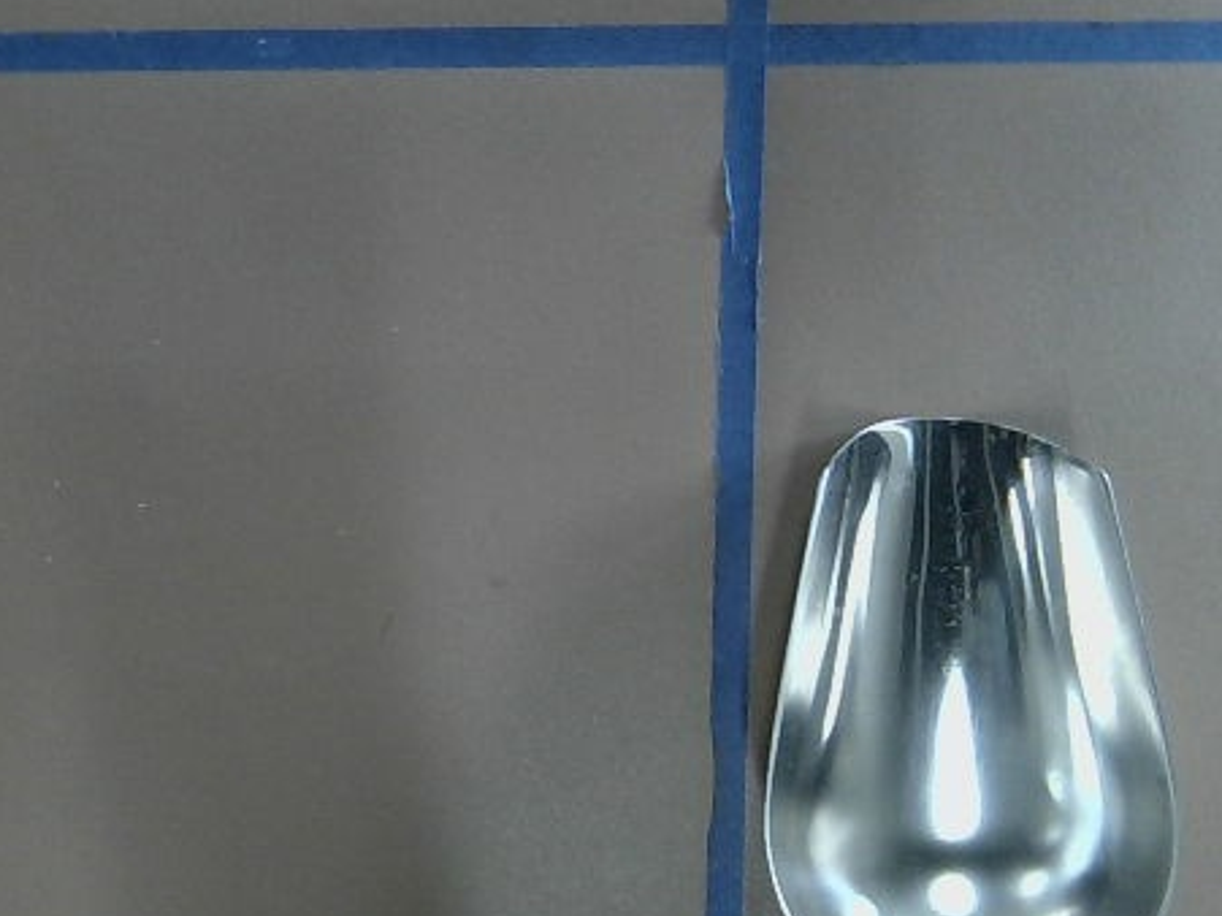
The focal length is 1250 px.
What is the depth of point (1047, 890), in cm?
31.6
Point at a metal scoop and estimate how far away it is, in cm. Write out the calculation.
Position in the image: (968, 798)
Endpoints: (768, 806), (1171, 806)
Size in pixels = 1171 - 768 = 403 px
Real size ~ 9.9 cm
Distance from the camera = focal length * real size / size in pixels = 1250 * 9.9 / 403 = 30.7 cm
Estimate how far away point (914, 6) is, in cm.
31.5
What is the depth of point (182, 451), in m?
0.33
